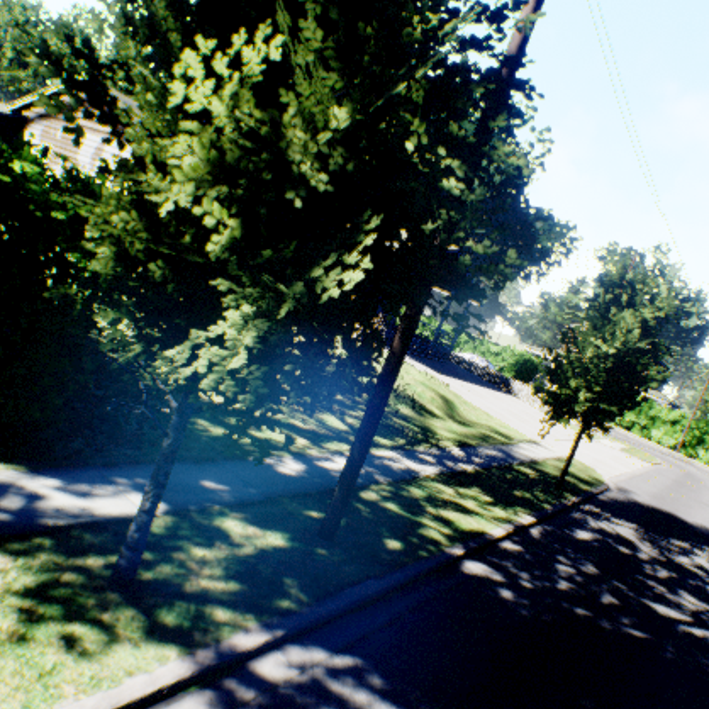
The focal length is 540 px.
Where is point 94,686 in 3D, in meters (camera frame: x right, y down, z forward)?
(-1.70, 2.21, 3.84)

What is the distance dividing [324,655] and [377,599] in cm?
131

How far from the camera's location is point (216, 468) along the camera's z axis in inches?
313

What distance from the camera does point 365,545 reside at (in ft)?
23.4

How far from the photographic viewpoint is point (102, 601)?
4.65m

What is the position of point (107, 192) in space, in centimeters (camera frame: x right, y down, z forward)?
(-149, -100, 355)

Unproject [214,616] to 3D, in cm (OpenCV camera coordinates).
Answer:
(-118, 228, 488)

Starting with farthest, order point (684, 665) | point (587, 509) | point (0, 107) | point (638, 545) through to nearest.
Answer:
point (0, 107) → point (587, 509) → point (638, 545) → point (684, 665)

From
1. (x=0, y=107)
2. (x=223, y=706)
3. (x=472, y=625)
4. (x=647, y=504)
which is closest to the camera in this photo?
(x=223, y=706)

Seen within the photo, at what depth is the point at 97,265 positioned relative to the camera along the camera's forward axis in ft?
14.0

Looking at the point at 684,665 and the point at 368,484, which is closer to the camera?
the point at 684,665

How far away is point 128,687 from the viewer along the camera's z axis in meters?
3.90

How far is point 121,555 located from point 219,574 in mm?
1055

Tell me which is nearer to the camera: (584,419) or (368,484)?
(368,484)

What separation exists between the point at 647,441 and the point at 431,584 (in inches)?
1649

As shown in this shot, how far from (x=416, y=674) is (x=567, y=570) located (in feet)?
16.3

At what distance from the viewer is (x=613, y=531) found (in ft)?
40.6

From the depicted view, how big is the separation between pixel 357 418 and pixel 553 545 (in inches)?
231

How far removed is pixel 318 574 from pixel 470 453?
365 inches

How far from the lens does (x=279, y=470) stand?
868 cm

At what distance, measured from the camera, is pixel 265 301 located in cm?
346

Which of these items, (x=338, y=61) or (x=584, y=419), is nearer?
(x=338, y=61)

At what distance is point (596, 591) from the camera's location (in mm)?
8518
